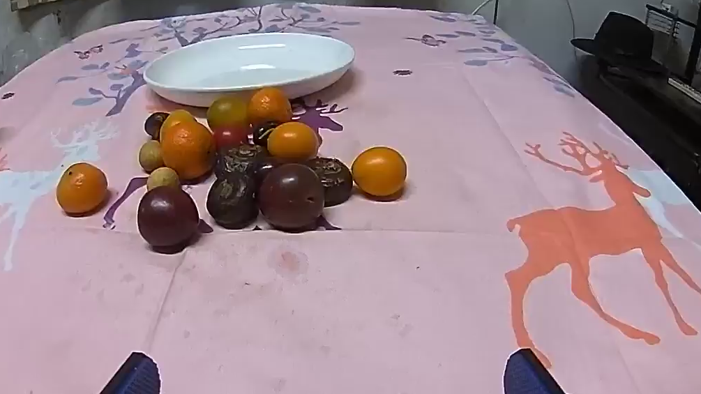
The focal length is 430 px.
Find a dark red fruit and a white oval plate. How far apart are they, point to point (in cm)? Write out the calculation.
Dark red fruit: pixel (290, 195), depth ≈ 25.9 cm
White oval plate: pixel (298, 63), depth ≈ 54.0 cm
Offset in the image plane ≈ 20.6 cm
Depth offset = 54.0 − 25.9 = 28.1 cm
Straight-line distance = √(offset in the image plane² + depth offset²) = √(20.6² + 28.1²) = 34.8 cm
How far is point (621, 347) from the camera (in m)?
0.193
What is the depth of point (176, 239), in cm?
25.1
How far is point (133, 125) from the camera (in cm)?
40.7
